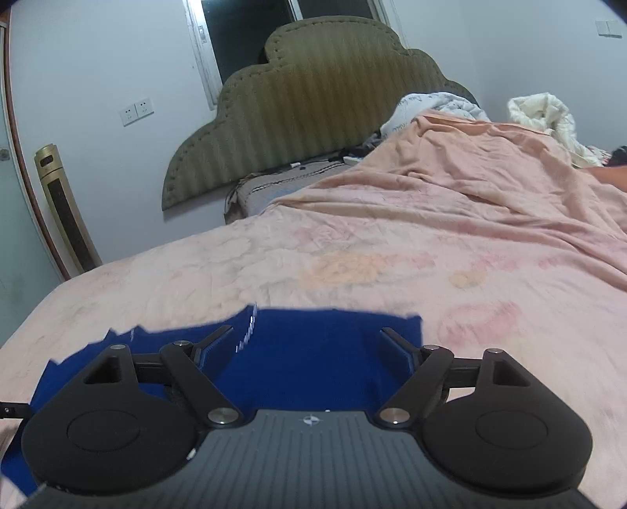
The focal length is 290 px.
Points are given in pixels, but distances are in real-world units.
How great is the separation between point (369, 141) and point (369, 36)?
805mm

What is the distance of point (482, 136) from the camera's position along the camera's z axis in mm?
528

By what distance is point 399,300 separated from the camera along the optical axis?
0.930 ft

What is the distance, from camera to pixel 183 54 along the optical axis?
1.087 m

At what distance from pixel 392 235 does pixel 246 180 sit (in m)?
1.061

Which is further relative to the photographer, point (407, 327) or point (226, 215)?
point (226, 215)

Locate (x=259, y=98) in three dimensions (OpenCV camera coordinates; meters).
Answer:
(-0.247, -0.791, 1.245)

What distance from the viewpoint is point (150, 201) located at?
4.236ft

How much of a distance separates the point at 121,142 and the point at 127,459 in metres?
1.552

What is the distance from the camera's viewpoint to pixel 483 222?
1.087 feet

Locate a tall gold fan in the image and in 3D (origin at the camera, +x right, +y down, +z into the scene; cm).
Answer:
(63, 208), at (-109.4, -23.9, 93.4)

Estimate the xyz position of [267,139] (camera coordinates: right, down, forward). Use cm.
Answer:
(-20.8, -60.4, 134.0)

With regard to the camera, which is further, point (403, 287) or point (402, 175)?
point (402, 175)

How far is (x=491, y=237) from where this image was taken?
0.320m

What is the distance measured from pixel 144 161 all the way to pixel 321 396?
1433mm

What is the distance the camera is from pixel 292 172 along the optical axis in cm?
127.8

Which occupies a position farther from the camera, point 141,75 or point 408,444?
point 141,75

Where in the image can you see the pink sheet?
[392,243]

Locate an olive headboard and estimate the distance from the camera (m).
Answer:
(314,102), 1.330 m

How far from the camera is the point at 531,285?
23.1 centimetres
